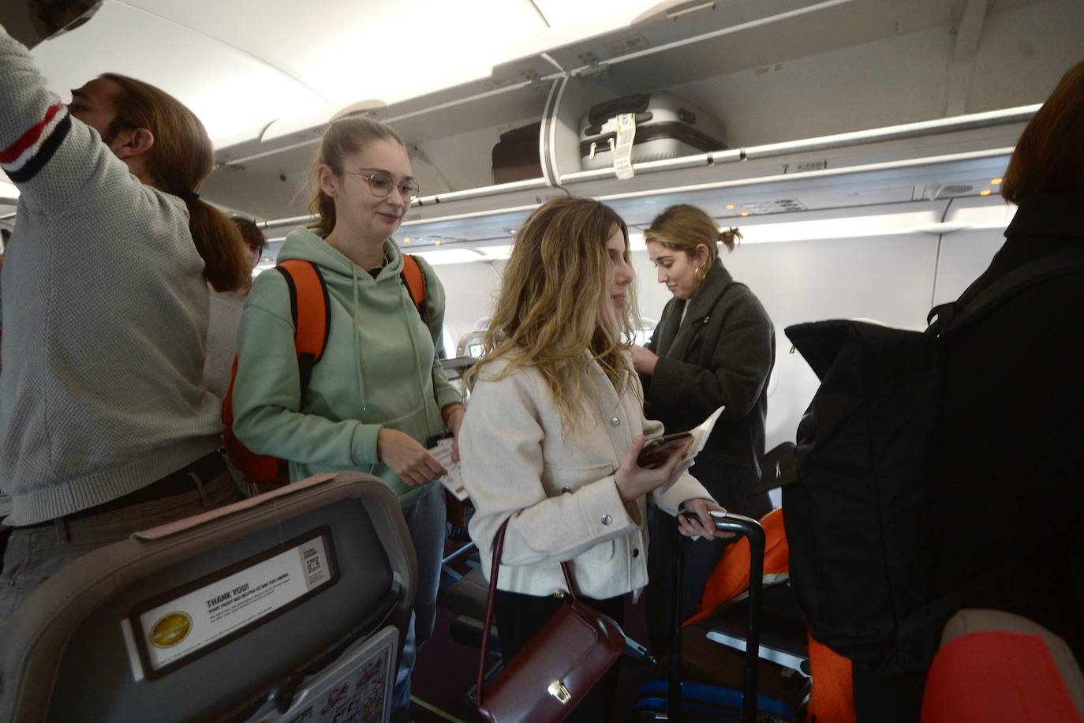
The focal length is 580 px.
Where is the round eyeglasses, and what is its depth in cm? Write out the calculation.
Pixel: (387, 185)
Opposite edges: (345, 171), (420, 193)
Size in pixels = sqrt((420 - 345)^2 + (193 - 171)^2) = 78 px
Physical size: about 14.2 cm
Distance from the camera = focal length * physical size / size in pixels = 580 * 14.2 / 78 = 105.6 cm
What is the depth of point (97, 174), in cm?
76.6
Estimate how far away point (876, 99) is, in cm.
156.1
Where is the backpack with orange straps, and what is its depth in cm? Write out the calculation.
Pixel: (307, 356)
Opposite edges: (235, 466), (405, 254)
Size in pixels = sqrt((405 - 235)^2 + (466 - 254)^2) = 272 px
Physical size: about 46.5 cm
Distance from the camera = focal length * physical size / size in pixels = 580 * 46.5 / 272 = 99.2 cm
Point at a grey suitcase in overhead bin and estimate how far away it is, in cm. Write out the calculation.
Pixel: (652, 129)
Opposite edges: (580, 133), (722, 125)
Size in pixels = sqrt((722 - 580)^2 + (133 - 125)^2) = 142 px
Physical size: about 38.4 cm
Distance from the camera = focal length * physical size / size in pixels = 580 * 38.4 / 142 = 156.8 cm
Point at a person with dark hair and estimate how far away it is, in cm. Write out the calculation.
Pixel: (700, 383)
Opposite edges: (668, 638), (707, 215)
Size in pixels = sqrt((707 - 668)^2 + (638 - 215)^2) = 425 px
Physical size: about 104.8 cm
Distance from the camera = focal length * physical size / size in pixels = 580 * 104.8 / 425 = 143.0 cm
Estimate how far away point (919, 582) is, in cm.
74.0
